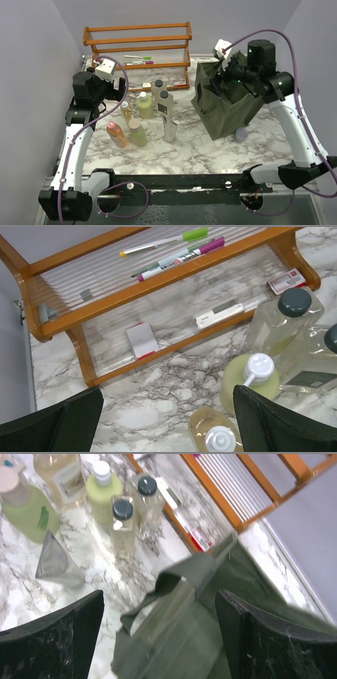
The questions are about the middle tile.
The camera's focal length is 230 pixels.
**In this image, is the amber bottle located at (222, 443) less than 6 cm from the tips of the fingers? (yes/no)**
no

